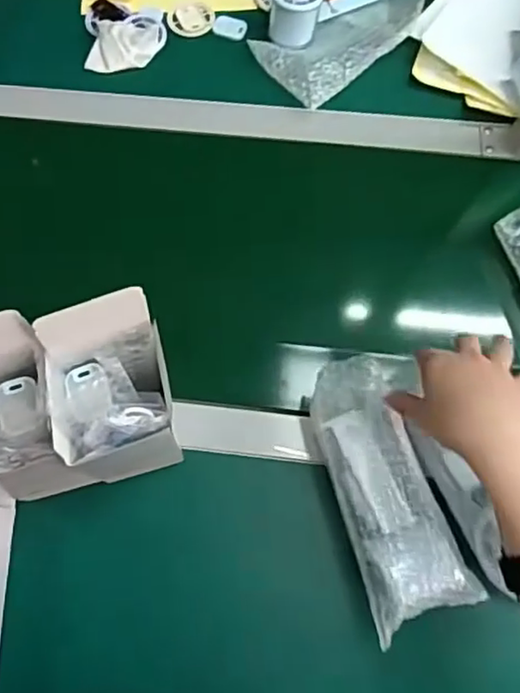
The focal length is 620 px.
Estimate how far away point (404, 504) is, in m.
0.476
